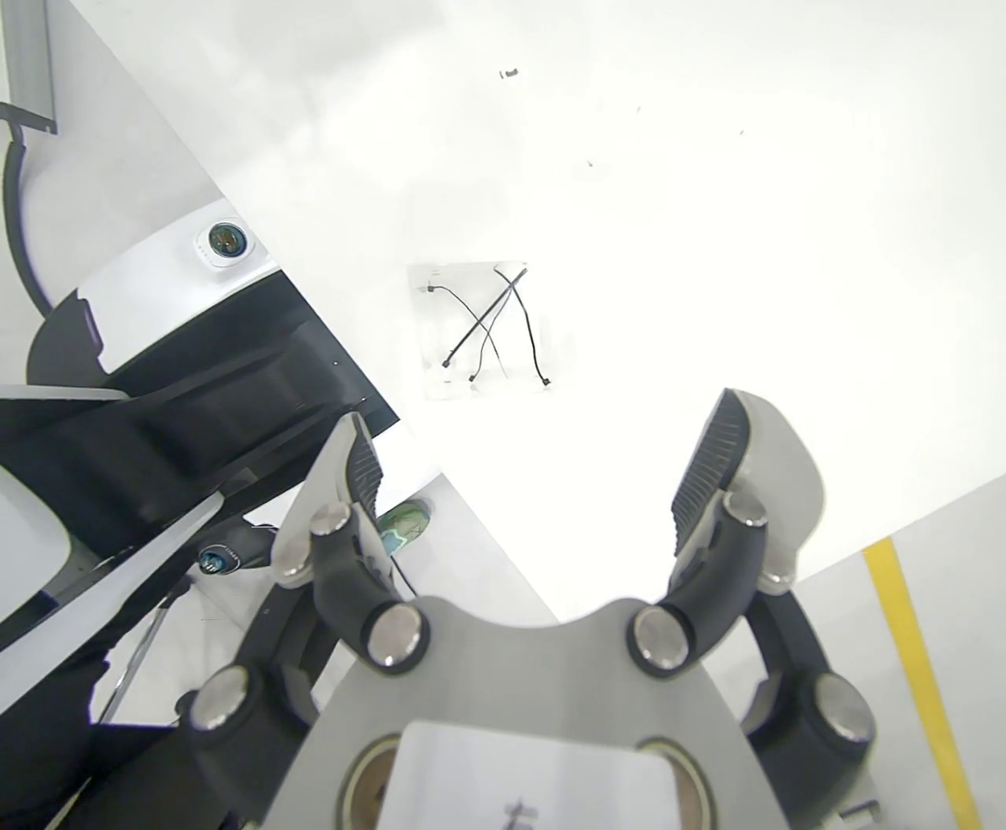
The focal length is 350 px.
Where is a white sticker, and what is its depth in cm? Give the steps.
Position in the image: (452, 776)
Edge pixels: (391, 775), (673, 775)
Size in the image = 673 - 391 = 282 px
True size ≈ 3.5 cm
Depth = focal length × true size / size in the image = 350 × 3.5 / 282 = 4.3 cm
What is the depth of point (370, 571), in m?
0.074
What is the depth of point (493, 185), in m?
0.253
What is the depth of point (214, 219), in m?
0.516
